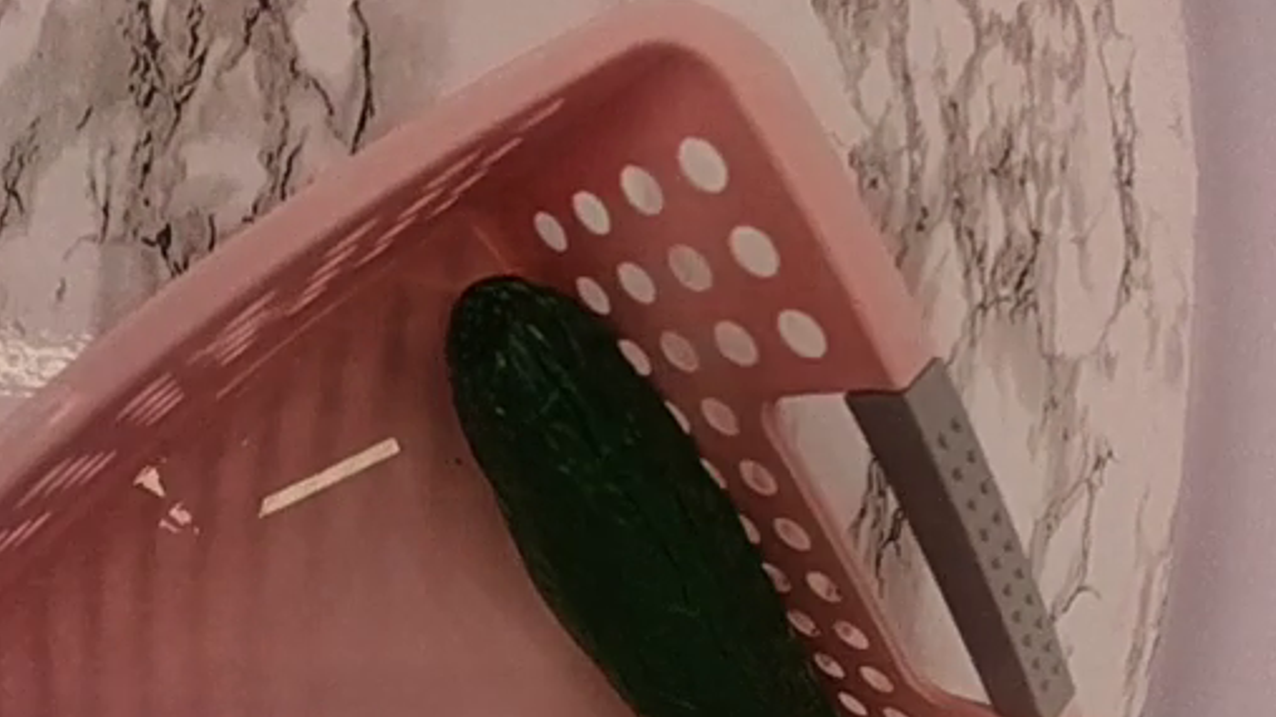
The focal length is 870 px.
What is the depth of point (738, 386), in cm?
14.8
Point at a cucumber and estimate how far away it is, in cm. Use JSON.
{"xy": [640, 559], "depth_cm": 15.2}
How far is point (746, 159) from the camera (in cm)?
11.0
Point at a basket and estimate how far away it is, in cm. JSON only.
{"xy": [215, 672], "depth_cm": 15.1}
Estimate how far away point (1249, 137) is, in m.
0.327
